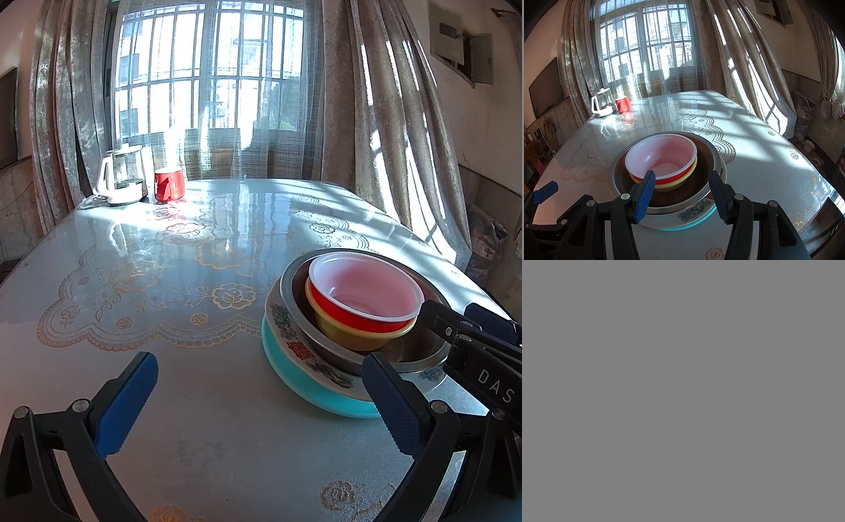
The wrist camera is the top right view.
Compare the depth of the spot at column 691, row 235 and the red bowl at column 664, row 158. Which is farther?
red bowl at column 664, row 158

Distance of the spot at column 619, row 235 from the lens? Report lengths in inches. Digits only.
1.6

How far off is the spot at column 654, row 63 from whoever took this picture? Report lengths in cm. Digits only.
98.5

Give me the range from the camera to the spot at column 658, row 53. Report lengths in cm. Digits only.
93.2

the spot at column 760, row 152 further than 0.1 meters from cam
yes

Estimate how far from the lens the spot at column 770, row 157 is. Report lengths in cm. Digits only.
25.0

